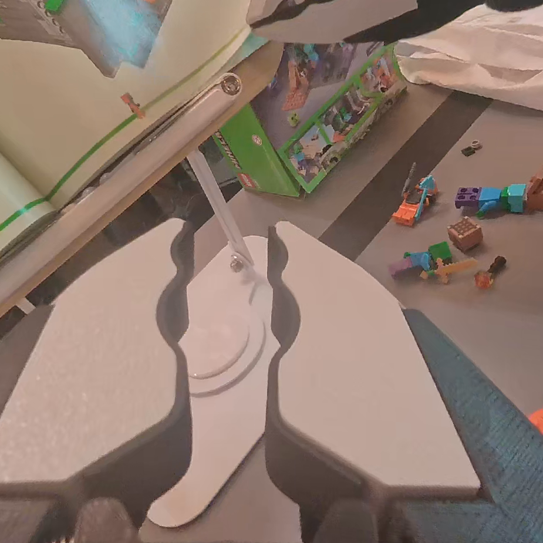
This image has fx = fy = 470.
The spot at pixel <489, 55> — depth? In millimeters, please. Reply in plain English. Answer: Measured from the camera, the spot at pixel <489, 55> is 460 mm away.
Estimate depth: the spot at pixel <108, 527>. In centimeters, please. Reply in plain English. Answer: The camera sees the spot at pixel <108, 527> at a depth of 5.6 cm.
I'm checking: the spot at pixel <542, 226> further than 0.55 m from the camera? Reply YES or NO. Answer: NO.
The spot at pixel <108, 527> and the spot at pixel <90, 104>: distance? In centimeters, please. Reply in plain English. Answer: The spot at pixel <108, 527> and the spot at pixel <90, 104> are 22.4 cm apart.
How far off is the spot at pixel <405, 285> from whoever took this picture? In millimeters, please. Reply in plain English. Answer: The distance from the camera to the spot at pixel <405, 285> is 345 mm.
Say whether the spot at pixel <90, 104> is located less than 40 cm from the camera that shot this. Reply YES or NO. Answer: YES.
